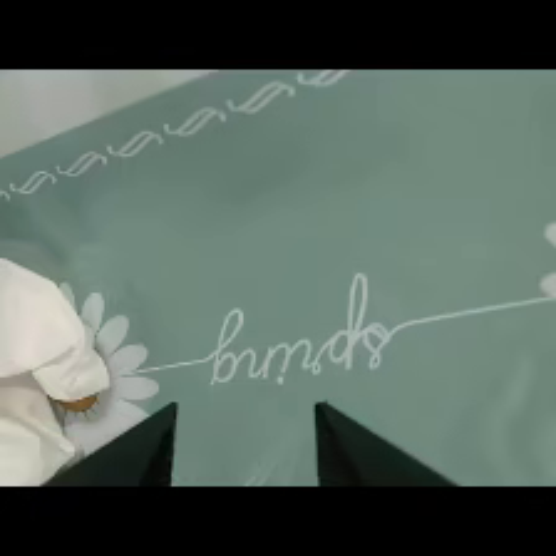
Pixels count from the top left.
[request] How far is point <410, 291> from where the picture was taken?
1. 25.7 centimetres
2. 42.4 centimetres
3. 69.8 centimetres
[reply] 1.
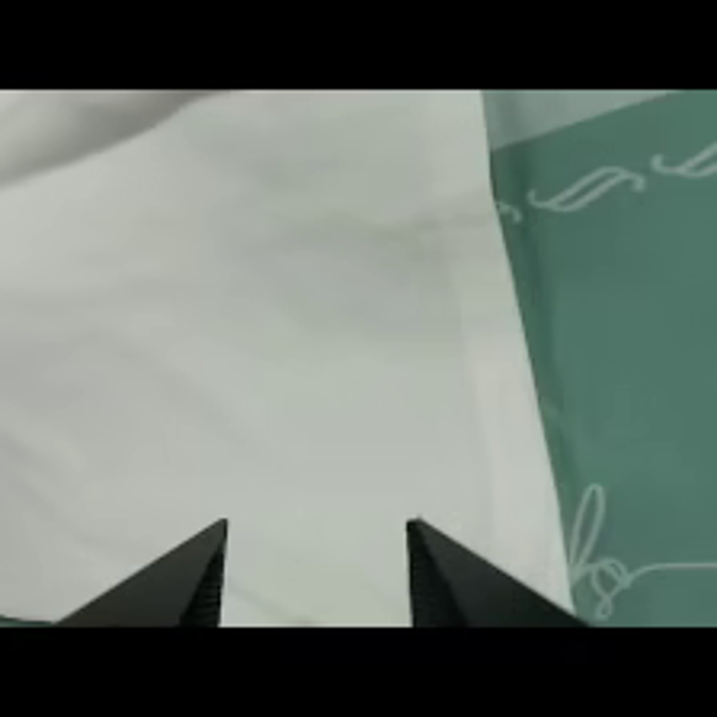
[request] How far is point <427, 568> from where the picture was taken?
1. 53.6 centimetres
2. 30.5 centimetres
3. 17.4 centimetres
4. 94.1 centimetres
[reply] 3.
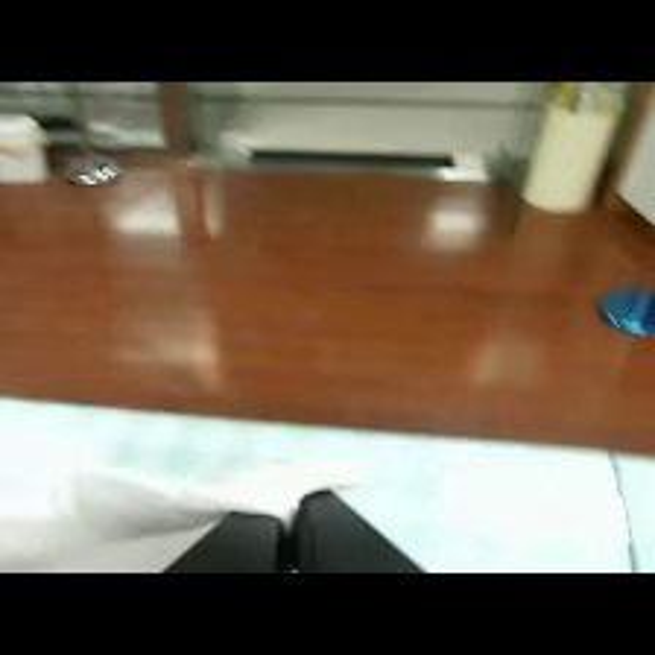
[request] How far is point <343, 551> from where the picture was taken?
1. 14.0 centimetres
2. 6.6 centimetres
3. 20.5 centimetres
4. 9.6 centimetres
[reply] 1.
